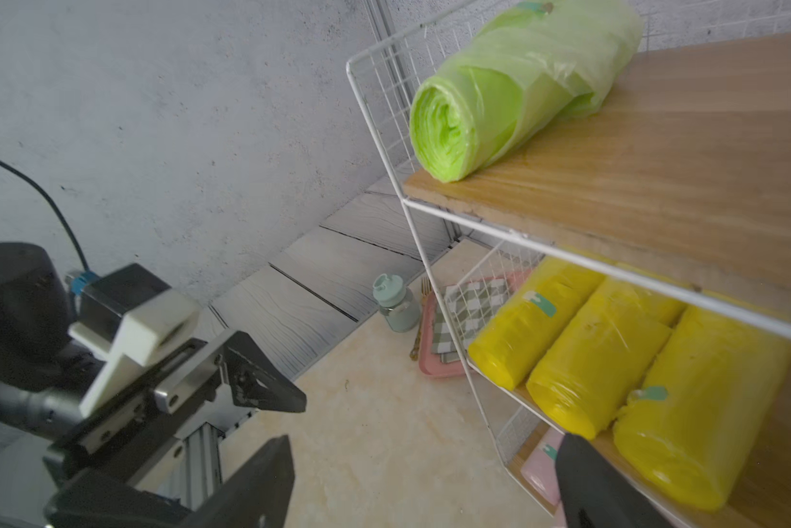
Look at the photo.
Would lifting the green roll straight up in the picture leave it on the right side of the image?
A: yes
B: no
A: yes

Would you disagree or agree that, from the camera's view, the green roll is not on the gripper's left?
A: disagree
B: agree
B: agree

